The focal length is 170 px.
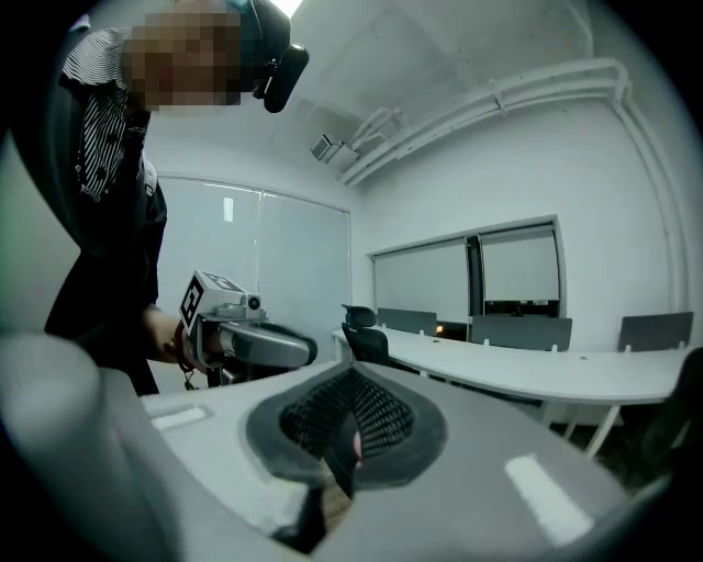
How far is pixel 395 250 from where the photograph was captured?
2.170m

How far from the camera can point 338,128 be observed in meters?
2.032

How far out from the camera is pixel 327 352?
2007mm

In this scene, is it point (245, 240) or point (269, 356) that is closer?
point (269, 356)

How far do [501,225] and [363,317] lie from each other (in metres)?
1.478

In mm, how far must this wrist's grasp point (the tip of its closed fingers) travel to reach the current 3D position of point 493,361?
1343

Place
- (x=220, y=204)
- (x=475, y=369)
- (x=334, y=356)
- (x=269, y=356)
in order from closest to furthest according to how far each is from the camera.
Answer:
(x=269, y=356), (x=475, y=369), (x=220, y=204), (x=334, y=356)

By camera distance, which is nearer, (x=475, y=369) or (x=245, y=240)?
(x=475, y=369)

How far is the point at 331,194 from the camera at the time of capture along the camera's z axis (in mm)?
2139

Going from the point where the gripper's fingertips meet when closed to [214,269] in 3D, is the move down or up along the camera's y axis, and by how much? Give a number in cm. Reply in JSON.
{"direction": "up", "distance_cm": 14.3}

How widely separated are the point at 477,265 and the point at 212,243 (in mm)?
2620

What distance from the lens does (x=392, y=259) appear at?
2235 millimetres

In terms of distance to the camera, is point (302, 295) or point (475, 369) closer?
point (475, 369)

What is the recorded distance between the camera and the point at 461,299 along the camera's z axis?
4.952ft

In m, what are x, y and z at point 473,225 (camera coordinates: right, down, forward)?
(1.144, -0.500, 1.298)

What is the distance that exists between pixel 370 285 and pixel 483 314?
1.535 meters

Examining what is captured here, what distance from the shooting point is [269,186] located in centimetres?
164.5

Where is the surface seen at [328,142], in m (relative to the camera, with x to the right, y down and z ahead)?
(-0.291, -1.758, 1.749)

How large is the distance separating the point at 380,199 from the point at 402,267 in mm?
1042

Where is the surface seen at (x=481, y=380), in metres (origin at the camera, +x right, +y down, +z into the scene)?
(0.740, 0.579, 0.706)

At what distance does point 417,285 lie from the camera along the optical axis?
1.923 m

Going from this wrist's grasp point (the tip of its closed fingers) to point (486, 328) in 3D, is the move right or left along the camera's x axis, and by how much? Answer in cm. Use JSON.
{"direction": "right", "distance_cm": 115.7}

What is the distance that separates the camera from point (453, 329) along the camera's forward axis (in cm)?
156.1

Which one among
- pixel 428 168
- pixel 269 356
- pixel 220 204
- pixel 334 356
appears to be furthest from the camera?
pixel 334 356

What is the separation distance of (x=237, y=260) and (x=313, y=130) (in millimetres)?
2119

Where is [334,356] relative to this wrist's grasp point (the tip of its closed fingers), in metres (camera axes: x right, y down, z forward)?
(-0.221, 0.971, 1.949)

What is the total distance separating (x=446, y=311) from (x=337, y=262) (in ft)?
4.739
